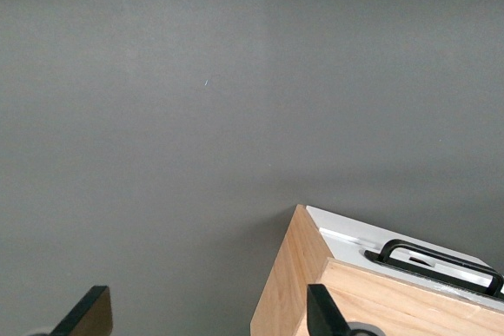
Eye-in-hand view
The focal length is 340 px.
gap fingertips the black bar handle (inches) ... 17
